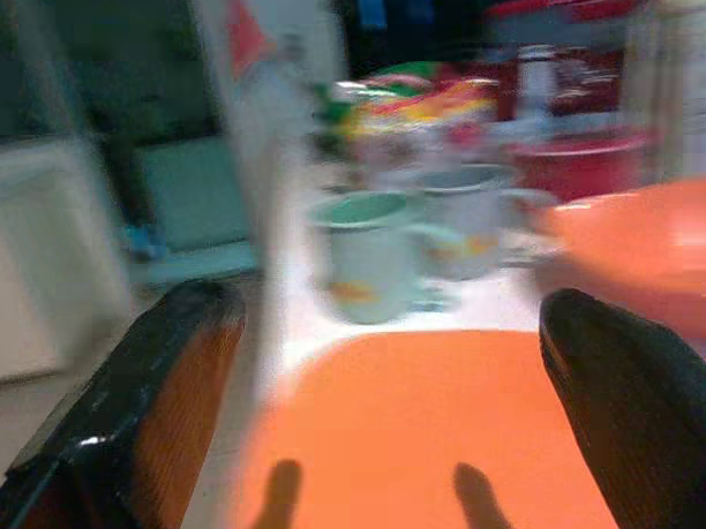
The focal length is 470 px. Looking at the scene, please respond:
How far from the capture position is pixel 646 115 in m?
0.46

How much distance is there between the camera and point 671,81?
42.5cm

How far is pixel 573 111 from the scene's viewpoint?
1.592 ft

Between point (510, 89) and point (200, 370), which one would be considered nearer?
point (200, 370)

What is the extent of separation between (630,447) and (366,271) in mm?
258

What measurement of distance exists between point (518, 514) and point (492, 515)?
0.01 metres

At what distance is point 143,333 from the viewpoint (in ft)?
0.24

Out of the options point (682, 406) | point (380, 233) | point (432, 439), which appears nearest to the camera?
point (682, 406)

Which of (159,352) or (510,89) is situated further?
(510,89)

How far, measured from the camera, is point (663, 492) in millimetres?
65

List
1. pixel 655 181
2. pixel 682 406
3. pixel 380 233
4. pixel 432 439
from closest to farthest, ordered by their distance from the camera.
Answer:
1. pixel 682 406
2. pixel 432 439
3. pixel 380 233
4. pixel 655 181

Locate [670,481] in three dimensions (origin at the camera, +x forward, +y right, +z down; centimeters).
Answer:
(6.3, 4.3, 2.9)

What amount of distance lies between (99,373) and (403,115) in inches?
18.32

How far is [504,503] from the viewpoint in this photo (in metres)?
0.19

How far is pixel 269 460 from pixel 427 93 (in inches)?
16.86

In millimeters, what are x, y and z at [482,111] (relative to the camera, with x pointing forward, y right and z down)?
(488, 135, -159)

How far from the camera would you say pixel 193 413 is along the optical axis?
0.08 meters

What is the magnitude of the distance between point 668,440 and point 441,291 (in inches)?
12.29

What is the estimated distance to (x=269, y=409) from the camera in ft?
0.81

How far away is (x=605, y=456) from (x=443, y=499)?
135 mm

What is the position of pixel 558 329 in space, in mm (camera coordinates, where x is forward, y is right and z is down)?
(93, 41, 13)

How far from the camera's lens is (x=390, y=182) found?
0.48 metres

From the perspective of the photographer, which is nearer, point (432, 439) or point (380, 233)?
point (432, 439)
